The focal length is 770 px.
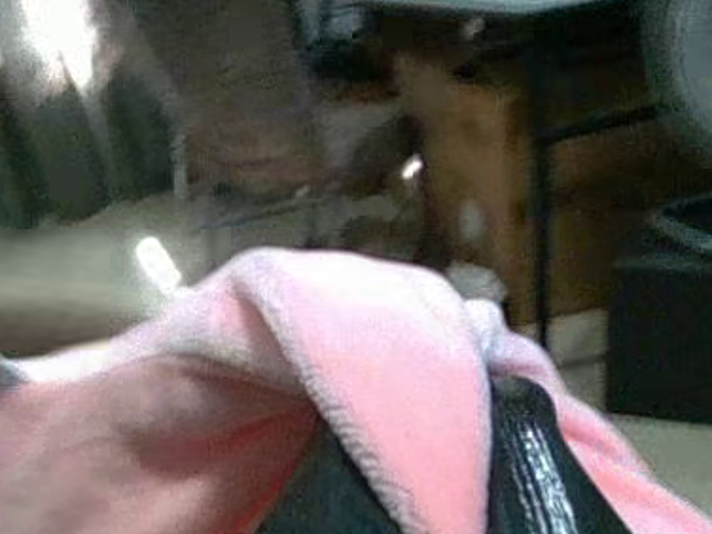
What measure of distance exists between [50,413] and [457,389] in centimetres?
7.9

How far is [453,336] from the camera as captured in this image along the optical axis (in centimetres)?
8.2

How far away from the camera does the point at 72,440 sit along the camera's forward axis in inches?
4.68

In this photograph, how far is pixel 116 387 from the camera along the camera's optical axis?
11.2cm

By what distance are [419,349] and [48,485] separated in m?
0.073

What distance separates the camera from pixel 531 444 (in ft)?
0.234

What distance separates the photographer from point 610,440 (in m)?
0.094

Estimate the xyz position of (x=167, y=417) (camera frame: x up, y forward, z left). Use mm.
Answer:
(-21, 105, 26)

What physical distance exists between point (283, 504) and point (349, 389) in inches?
0.49

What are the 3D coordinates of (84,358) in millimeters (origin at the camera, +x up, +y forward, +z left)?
(-15, 127, 45)

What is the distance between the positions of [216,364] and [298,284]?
1.8 cm

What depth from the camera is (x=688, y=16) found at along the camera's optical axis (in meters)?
1.082

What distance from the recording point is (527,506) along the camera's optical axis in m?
0.066

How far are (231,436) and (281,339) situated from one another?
0.026m

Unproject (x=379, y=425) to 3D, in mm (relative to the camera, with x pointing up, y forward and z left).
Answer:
(-15, 70, -2)

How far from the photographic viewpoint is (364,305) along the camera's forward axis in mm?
83

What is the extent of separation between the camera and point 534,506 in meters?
0.065

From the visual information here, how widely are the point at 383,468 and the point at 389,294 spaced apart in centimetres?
2.4
